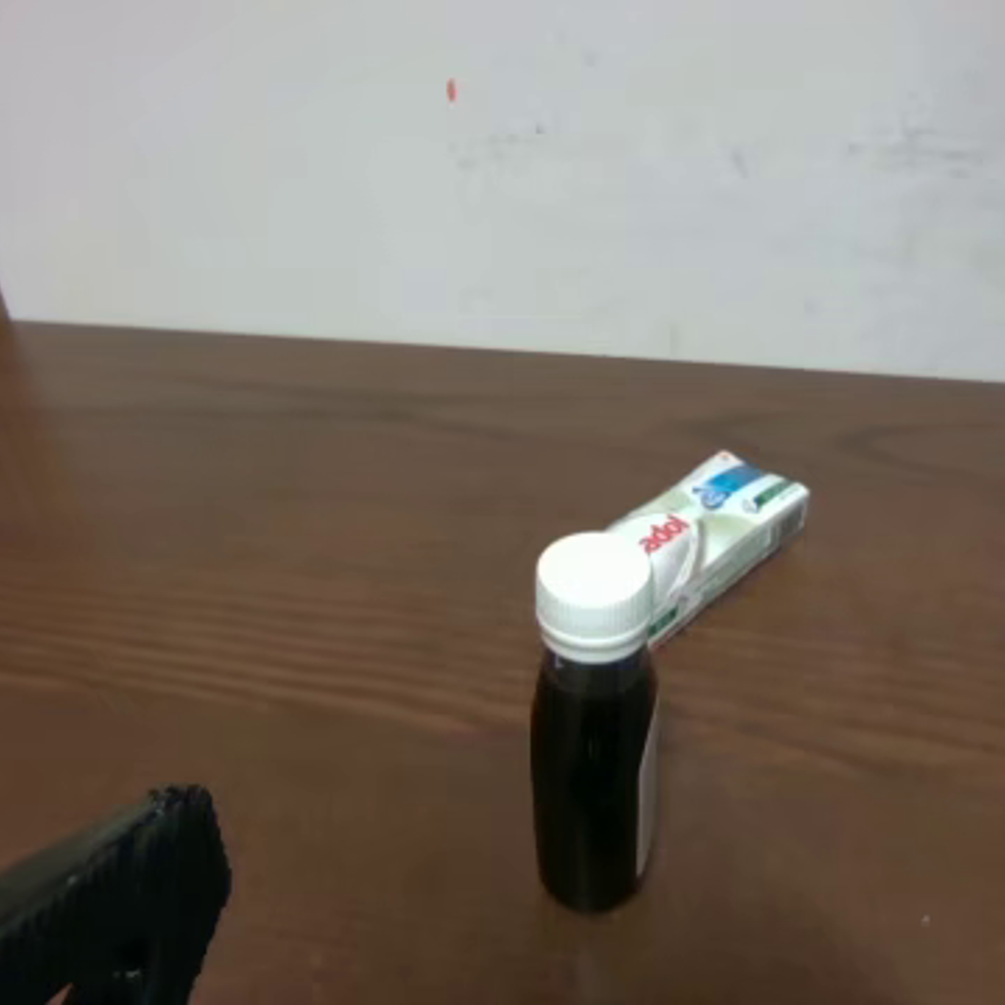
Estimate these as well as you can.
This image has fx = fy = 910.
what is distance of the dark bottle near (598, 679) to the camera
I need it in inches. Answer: Roughly 9 inches.
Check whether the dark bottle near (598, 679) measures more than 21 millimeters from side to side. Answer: Yep.
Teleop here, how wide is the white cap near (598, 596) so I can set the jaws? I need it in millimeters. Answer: Roughly 29 millimeters.
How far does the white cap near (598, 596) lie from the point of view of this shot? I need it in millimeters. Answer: Roughly 226 millimeters.
